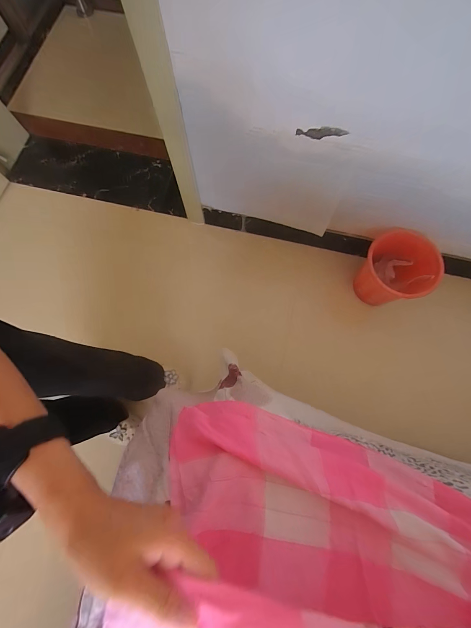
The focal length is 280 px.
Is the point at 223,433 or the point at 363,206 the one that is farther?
the point at 363,206

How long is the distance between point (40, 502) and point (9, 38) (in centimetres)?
233.9

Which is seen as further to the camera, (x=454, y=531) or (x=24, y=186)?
(x=24, y=186)

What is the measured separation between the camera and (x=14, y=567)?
101.5cm

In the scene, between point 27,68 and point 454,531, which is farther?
point 27,68

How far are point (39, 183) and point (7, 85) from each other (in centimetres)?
80.4

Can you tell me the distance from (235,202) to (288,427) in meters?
0.833

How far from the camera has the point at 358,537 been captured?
0.467 meters

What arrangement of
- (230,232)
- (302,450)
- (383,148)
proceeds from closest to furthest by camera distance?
(302,450) < (383,148) < (230,232)

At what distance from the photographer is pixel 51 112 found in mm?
1838

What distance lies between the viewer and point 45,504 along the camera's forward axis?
0.205 m

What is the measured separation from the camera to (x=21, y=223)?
4.300 feet

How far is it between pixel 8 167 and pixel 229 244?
1110 mm

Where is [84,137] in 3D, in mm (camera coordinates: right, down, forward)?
(-793, -929, 1471)

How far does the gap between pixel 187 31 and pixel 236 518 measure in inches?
37.61

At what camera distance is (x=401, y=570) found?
46.1cm

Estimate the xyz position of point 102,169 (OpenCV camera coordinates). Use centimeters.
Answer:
(-64.2, -69.4, 134.4)

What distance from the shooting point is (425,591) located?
44.7 centimetres

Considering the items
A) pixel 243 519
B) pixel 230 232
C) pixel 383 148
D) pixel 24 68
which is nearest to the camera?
pixel 243 519

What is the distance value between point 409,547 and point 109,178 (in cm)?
160.0

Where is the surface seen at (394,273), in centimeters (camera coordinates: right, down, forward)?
(57.5, -14.7, 101.4)

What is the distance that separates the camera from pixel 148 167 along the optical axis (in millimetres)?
1335

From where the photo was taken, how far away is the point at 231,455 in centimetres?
47.2
